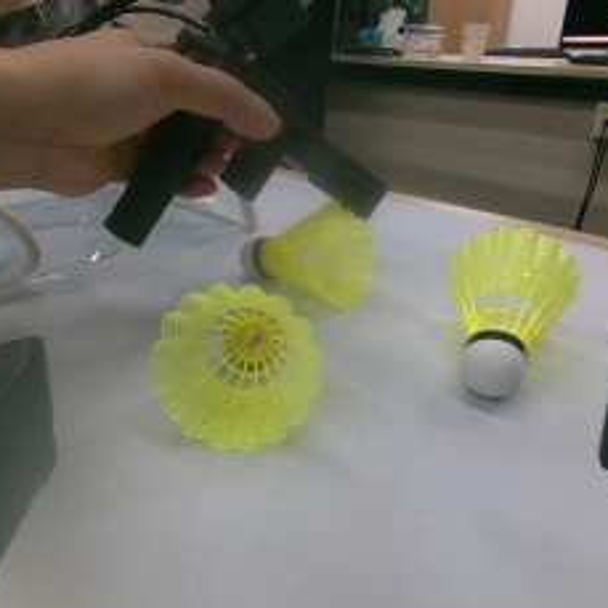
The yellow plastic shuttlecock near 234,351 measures 6.4 centimeters across.
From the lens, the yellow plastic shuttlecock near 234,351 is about 26.0 centimeters away.
